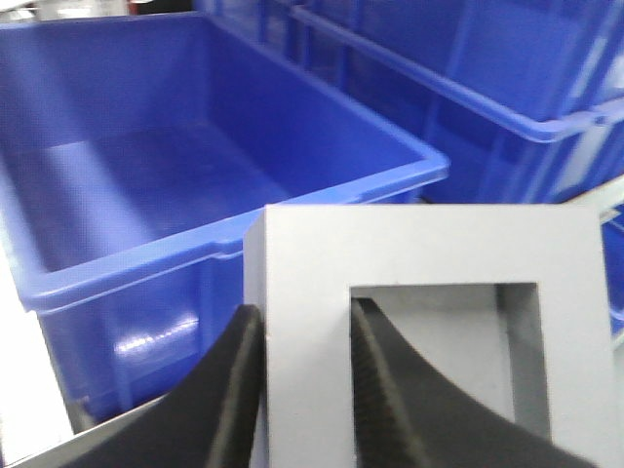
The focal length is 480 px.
Input: What's the depth to the spot at pixel (357, 379)? (in metres) Digits only.
Output: 0.107
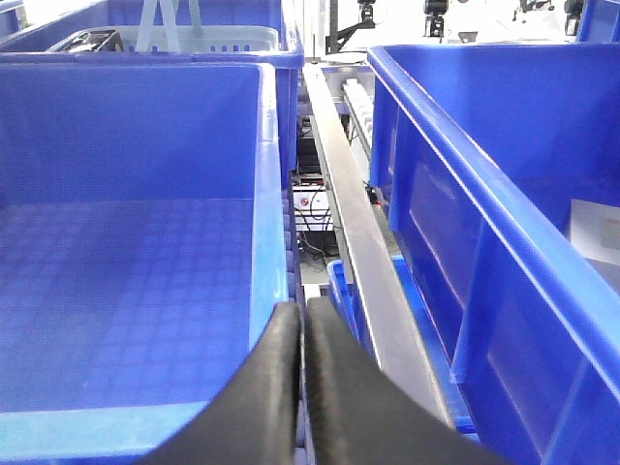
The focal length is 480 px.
Input: What's the depth to the spot at pixel (33, 140)? (in metres) Digits only.
Output: 0.507
